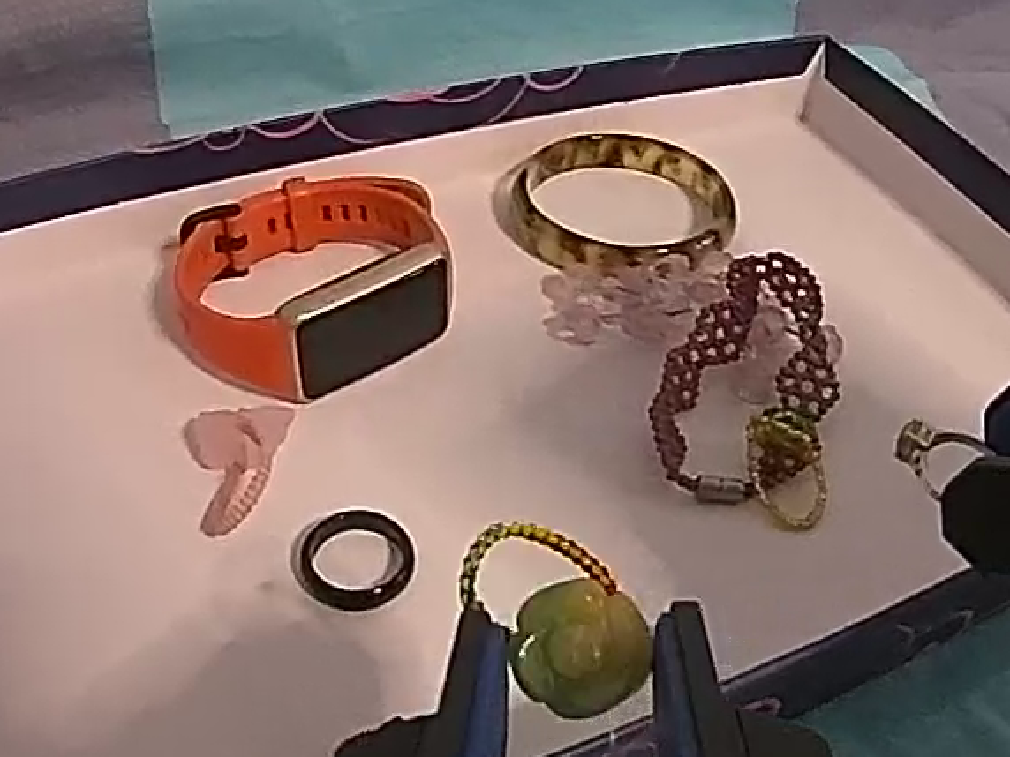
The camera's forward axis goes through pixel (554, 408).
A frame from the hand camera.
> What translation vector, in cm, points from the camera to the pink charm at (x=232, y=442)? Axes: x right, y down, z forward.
(-7.0, 1.6, 21.7)
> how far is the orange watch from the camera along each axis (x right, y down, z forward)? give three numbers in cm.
(-4.2, -1.1, 23.6)
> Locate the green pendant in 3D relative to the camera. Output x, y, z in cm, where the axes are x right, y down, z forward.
(0.1, 3.2, 12.6)
